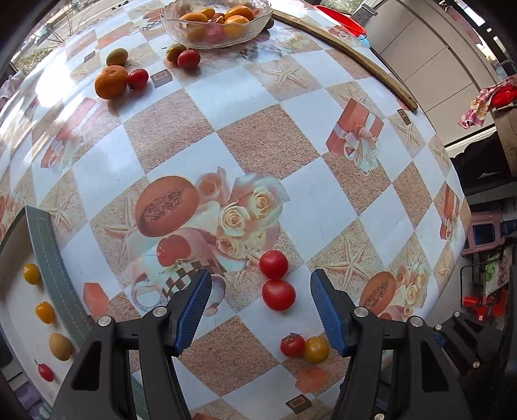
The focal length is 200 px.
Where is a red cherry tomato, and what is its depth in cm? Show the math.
Pixel: (273, 263)
Opposite edges: (263, 254), (284, 274)
Size in the image = √((284 − 263)² + (274 − 254)²) = 29 px
Actual size ≈ 2.0 cm
Depth = focal length × actual size ÷ size in the image = 200 × 2.0 ÷ 29 = 13.8 cm
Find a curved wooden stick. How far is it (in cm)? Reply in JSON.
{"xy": [390, 82], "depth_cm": 19.2}
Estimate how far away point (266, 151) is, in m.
0.15
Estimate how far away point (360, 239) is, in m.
0.16
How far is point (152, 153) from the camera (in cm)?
13.6
